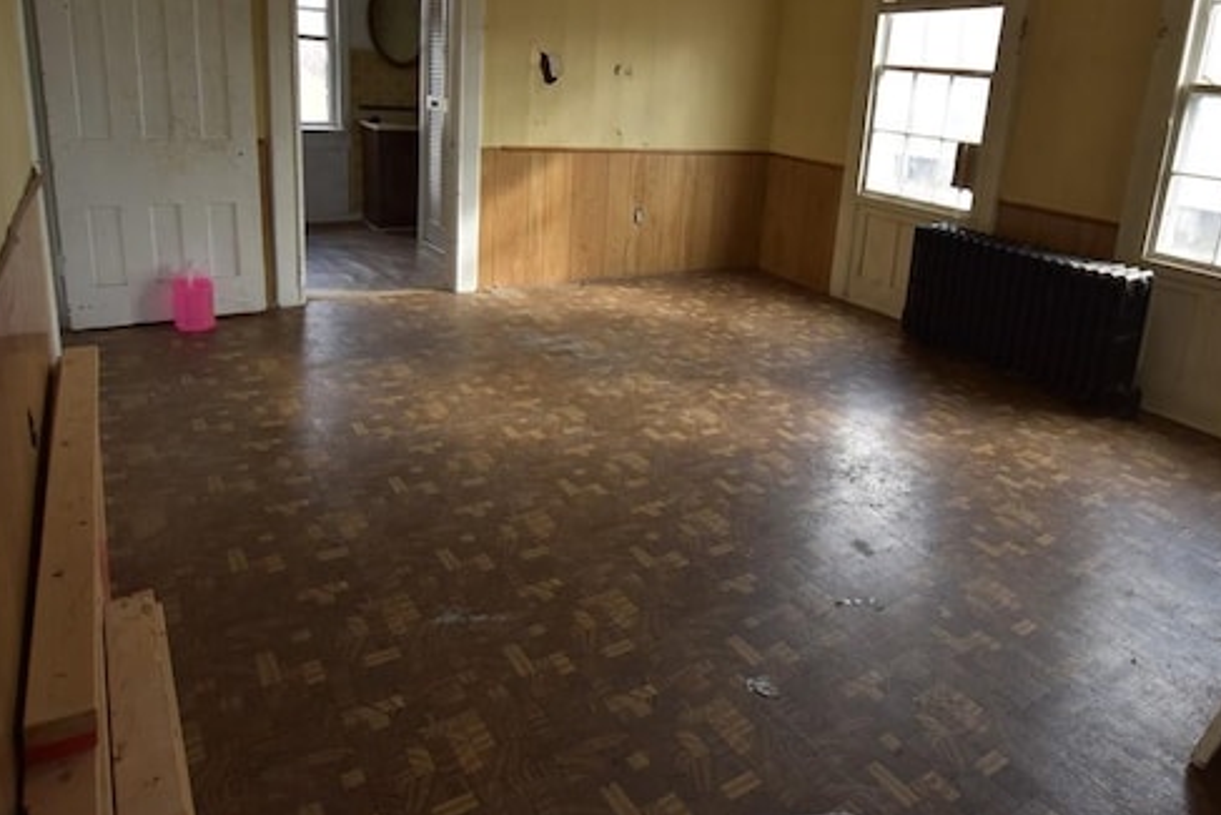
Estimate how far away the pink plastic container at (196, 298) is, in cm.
416.4
